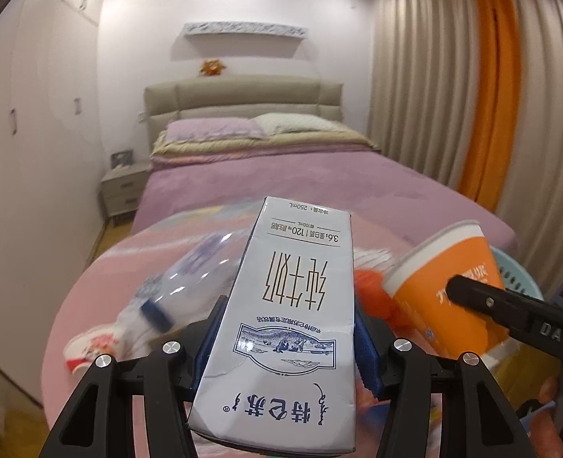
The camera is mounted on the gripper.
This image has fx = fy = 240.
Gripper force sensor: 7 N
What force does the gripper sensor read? The gripper force sensor reads 7 N.
Say how far the cup at (443, 282) is from the spot at (273, 57). Tell me briefly. Close to 244.4 centimeters.
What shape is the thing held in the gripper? It is a tall, rectangular box shape.
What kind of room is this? It is a bedroom with a large bed at the back.
Looking at this photo, what's the depth of the cup at (443, 282)? Tell me briefly. The depth is 11.8 centimeters.
How far does the white milk carton at (288, 317) lie from the point of view of this shot? Tell me briefly. It's about 8.0 centimeters away.
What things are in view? In view are a white carton, an orange and white container, a clear bottle, a red and white container, a table, a bed, pillows, a bedside cabinet and curtains.
